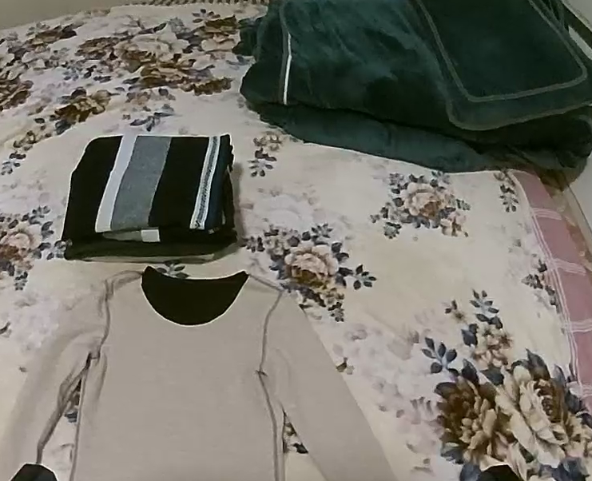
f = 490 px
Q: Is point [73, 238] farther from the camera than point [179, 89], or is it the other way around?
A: point [179, 89]
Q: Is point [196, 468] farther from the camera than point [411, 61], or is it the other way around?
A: point [411, 61]
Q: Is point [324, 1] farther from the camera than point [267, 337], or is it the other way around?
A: point [324, 1]
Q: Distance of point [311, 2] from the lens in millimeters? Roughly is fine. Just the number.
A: 974
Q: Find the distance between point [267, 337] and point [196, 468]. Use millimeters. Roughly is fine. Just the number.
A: 207
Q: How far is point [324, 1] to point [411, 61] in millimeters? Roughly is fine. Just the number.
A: 239
